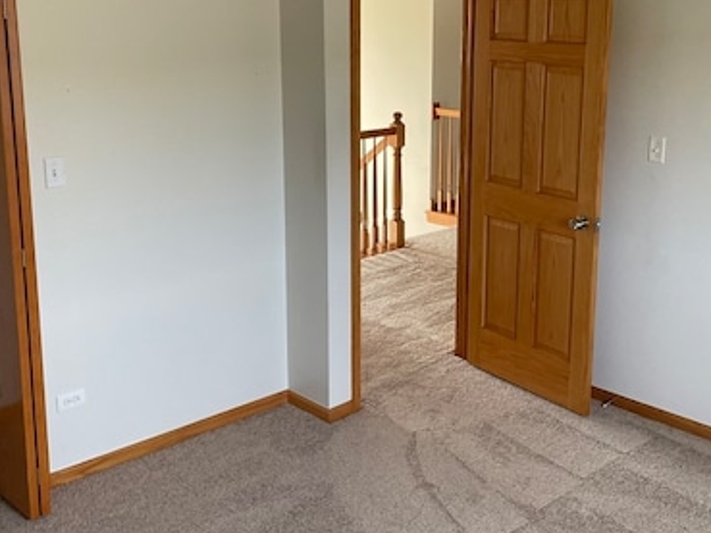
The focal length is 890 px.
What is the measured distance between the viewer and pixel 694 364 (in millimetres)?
3847

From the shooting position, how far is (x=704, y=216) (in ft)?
12.0

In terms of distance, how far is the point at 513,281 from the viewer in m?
4.31

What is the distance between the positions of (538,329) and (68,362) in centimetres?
208

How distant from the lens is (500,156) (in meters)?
4.21

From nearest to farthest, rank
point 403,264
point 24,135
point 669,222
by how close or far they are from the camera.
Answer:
point 24,135
point 669,222
point 403,264

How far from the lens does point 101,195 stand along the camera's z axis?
3449 millimetres

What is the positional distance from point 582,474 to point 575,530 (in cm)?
41

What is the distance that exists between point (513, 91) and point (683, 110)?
2.56 ft

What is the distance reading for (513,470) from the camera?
11.9 ft

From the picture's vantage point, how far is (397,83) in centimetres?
760

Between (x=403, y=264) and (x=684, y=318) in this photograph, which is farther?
(x=403, y=264)

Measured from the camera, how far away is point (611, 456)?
3.73 metres

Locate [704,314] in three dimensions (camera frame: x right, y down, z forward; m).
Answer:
(1.48, 0.20, 3.76)

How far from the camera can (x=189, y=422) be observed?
156 inches

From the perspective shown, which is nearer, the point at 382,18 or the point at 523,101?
the point at 523,101

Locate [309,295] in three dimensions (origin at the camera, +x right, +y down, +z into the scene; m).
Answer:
(-0.21, 0.13, 4.04)

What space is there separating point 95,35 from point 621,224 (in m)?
2.36

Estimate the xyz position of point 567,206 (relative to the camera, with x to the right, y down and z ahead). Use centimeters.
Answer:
(94, -26, 391)

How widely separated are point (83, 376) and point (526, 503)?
177 centimetres

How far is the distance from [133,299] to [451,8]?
4.43 m

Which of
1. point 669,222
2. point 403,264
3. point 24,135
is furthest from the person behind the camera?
point 403,264

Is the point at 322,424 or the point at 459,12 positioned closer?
the point at 322,424
